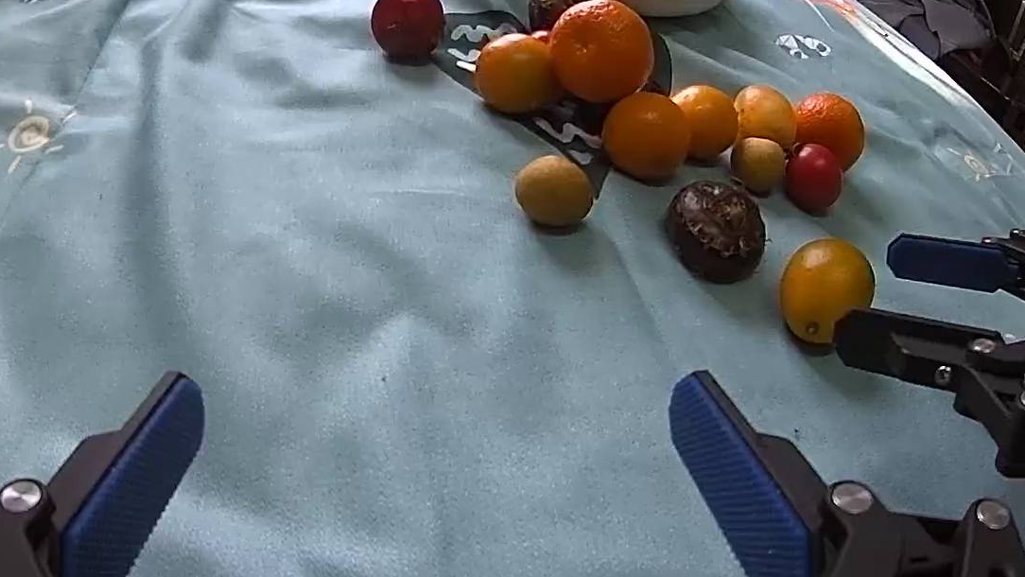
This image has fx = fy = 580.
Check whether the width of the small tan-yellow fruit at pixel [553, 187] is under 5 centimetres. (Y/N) Y.
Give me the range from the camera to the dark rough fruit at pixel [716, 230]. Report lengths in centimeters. 19.6
